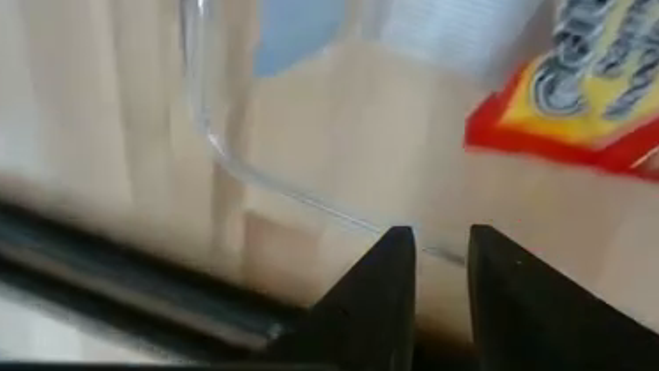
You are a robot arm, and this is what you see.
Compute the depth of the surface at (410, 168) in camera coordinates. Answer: 0.281 m
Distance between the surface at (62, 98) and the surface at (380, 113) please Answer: 0.201 m
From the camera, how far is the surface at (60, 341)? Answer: 0.510 m
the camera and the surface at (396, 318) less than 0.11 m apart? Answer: yes
